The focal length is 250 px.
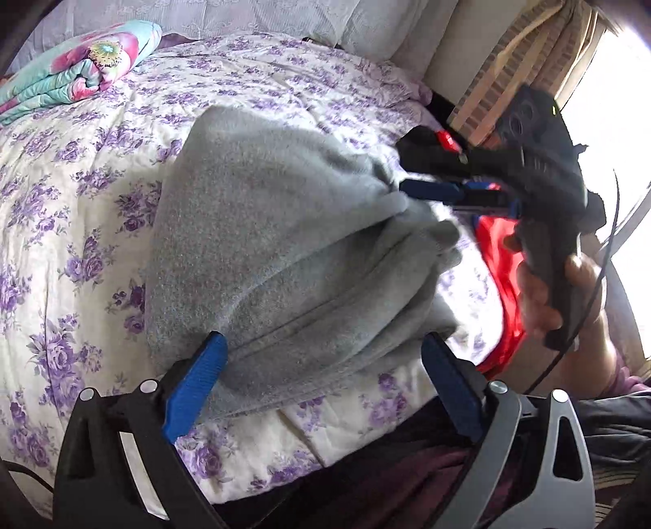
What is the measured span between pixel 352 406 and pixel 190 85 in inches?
22.97

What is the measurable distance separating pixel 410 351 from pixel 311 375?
0.087m

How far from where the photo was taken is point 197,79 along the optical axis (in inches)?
15.11

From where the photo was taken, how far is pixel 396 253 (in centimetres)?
15.0

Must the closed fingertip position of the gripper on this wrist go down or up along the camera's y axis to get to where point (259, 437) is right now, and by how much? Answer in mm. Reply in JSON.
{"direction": "down", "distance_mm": 65}

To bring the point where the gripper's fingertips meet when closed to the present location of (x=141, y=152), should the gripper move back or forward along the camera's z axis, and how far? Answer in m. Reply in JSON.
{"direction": "forward", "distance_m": 0.078}

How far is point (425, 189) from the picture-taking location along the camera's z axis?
203 mm

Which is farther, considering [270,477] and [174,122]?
[174,122]

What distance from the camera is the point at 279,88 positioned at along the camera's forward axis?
0.480 metres

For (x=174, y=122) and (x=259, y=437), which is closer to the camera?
(x=259, y=437)

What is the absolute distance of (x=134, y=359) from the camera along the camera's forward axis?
0.115 metres

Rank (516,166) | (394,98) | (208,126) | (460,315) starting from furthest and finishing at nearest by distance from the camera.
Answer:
1. (394,98)
2. (460,315)
3. (208,126)
4. (516,166)

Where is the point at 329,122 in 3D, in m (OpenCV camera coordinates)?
(0.012, -0.286, 0.439)

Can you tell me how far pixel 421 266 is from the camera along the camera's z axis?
0.147 metres

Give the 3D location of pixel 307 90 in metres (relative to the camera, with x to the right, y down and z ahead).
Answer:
(-0.042, -0.454, 0.527)

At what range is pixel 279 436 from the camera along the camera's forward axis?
122 mm

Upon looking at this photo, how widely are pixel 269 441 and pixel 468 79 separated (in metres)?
1.201

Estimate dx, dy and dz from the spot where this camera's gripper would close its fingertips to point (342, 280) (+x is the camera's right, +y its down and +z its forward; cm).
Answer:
(1.1, -2.6, 1.3)

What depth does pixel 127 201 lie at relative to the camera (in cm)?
17.1

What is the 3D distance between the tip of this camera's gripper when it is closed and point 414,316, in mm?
61

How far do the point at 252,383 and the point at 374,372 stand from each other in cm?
9.2

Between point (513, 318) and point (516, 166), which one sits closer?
point (516, 166)

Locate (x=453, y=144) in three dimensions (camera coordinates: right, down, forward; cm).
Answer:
(31.5, -29.7, 49.6)

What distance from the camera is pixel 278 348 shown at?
0.122 metres

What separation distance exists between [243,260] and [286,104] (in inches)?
17.16

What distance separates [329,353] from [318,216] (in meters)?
0.075

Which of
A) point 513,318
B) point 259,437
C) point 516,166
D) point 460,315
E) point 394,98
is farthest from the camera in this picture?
point 394,98
